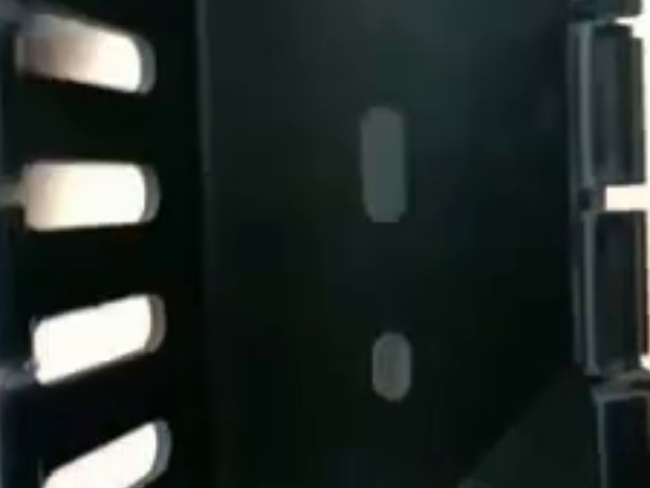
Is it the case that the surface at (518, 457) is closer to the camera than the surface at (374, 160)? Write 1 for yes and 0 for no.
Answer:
1
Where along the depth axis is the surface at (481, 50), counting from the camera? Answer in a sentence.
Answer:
I'd say 12.9 centimetres.
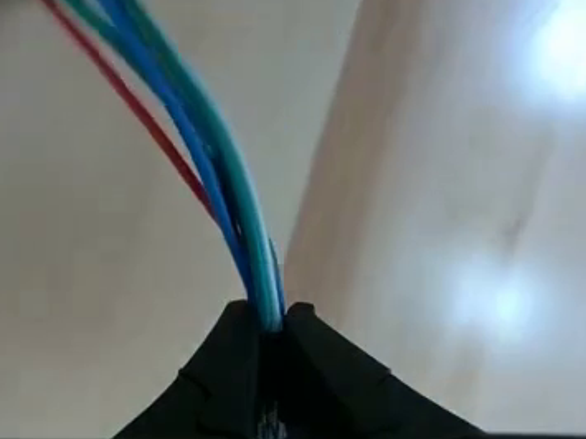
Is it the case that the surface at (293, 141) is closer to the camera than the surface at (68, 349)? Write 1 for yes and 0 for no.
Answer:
0
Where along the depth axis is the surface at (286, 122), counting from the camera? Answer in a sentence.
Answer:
I'd say 16.9 centimetres.
